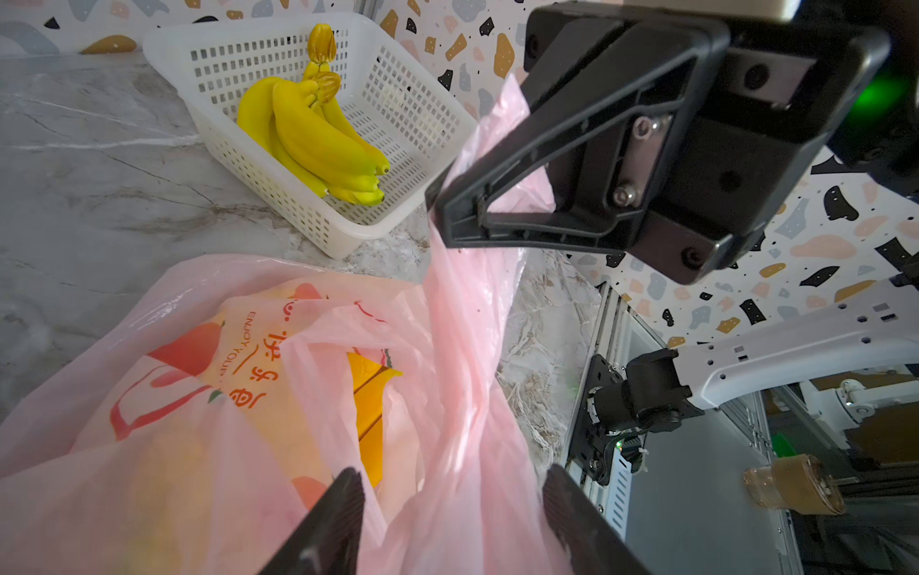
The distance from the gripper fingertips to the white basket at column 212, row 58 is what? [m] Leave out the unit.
0.447
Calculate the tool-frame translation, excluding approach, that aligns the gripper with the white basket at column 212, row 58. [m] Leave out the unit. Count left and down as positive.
0.250, -0.146
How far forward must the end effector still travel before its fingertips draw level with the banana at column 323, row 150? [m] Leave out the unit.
0.315
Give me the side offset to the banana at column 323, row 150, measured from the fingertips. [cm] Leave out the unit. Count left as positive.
14.0
